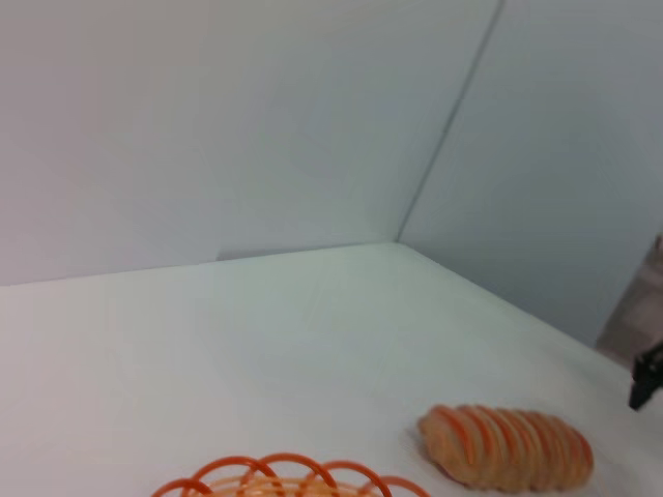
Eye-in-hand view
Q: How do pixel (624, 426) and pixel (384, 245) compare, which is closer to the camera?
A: pixel (624, 426)
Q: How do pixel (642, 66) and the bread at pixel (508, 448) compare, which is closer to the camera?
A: the bread at pixel (508, 448)
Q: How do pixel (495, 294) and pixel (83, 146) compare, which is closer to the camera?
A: pixel (83, 146)
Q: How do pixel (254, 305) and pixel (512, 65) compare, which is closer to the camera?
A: pixel (254, 305)
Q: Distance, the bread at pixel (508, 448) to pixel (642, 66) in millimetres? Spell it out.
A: five hundred seventy-seven millimetres
